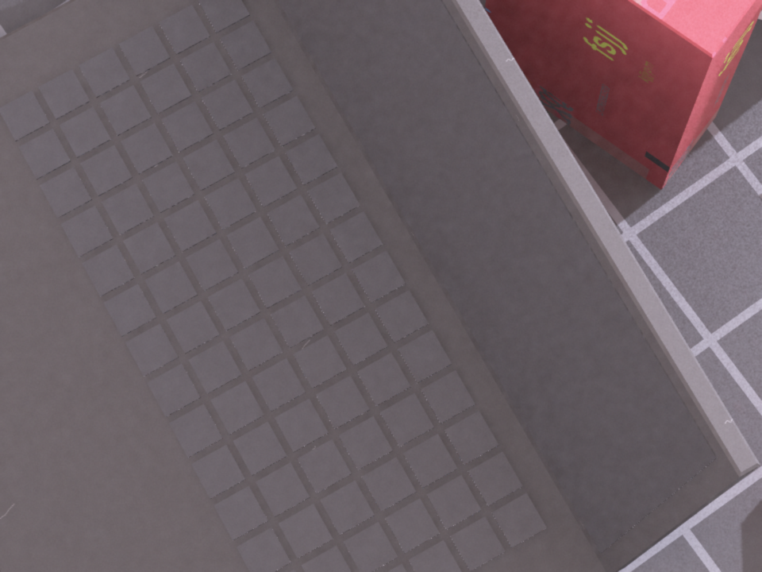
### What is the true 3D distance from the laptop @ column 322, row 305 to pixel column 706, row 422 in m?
That's roughly 0.244 metres.

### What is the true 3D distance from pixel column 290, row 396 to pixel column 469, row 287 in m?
That's roughly 0.089 metres.

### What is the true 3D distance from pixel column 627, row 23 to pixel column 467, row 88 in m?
That's roughly 0.067 metres.

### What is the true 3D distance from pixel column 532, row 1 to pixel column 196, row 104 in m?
That's roughly 0.167 metres.

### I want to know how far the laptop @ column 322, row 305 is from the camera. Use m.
The laptop @ column 322, row 305 sits about 0.869 metres away.

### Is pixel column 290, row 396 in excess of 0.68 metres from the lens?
yes

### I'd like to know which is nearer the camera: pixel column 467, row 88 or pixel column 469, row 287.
Pixel column 467, row 88 is the nearer one.

